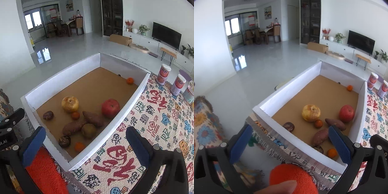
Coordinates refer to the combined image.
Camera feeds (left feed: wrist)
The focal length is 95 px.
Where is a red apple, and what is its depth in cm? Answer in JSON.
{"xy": [110, 108], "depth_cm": 30.1}
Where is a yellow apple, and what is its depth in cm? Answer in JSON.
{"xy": [70, 104], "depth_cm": 32.8}
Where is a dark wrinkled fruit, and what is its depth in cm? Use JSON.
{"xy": [48, 115], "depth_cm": 33.1}
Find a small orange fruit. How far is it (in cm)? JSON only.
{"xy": [75, 115], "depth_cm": 32.9}
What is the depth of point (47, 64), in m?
1.761
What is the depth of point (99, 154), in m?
0.258
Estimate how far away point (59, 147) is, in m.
0.260
